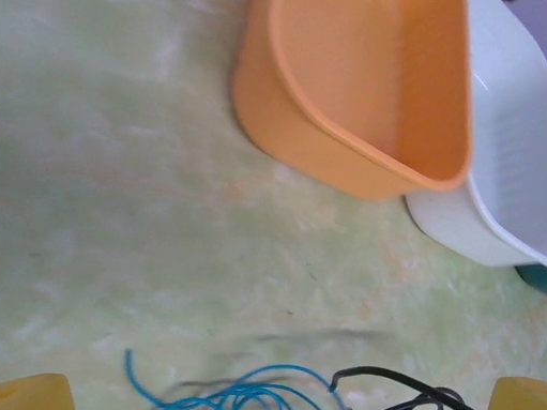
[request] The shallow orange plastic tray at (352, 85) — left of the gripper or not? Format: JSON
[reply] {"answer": false}
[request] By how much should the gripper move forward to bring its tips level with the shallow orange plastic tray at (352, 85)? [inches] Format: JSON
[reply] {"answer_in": 10.9}
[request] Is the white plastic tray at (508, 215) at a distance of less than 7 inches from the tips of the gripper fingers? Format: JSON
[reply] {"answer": false}
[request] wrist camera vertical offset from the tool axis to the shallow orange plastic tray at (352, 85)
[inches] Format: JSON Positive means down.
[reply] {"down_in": -0.7}
